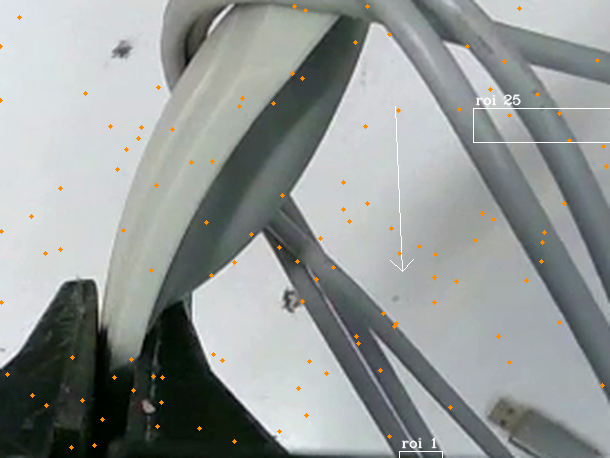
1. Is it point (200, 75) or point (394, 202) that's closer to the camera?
point (200, 75)
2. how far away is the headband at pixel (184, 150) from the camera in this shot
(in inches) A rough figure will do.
4
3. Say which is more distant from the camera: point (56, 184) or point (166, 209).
point (56, 184)
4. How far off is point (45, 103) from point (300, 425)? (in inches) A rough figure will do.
9
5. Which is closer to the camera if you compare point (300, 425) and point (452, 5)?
point (452, 5)
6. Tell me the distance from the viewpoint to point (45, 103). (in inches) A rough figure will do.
18
